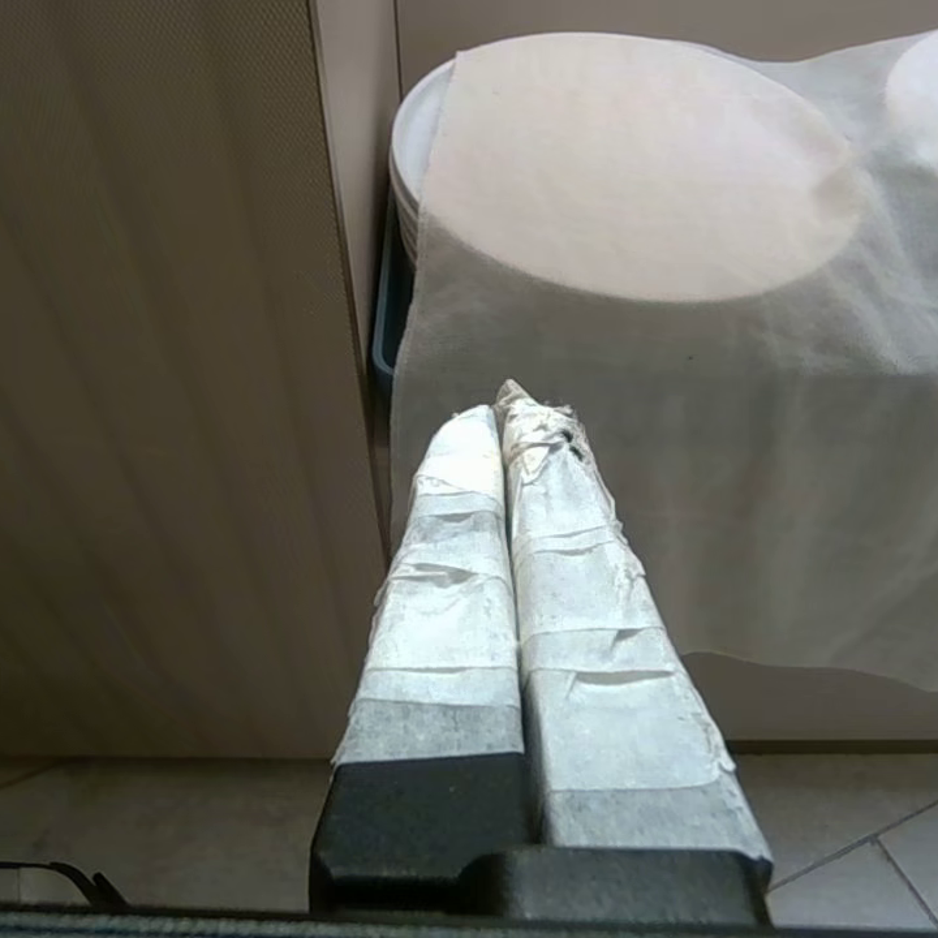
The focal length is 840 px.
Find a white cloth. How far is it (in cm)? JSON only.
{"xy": [766, 429], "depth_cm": 39.6}
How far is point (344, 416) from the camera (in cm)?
38.3
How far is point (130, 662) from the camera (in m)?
0.573
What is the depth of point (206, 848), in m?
0.696
